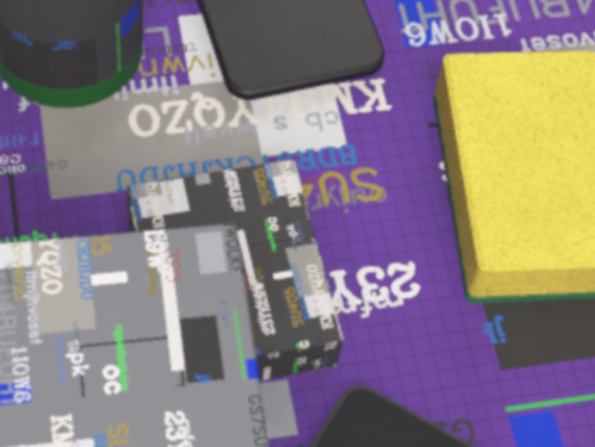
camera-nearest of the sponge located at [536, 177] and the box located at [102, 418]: box
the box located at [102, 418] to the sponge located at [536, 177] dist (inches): 11.5
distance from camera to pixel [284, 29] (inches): 26.6
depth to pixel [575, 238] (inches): 23.7
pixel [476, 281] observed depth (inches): 23.8
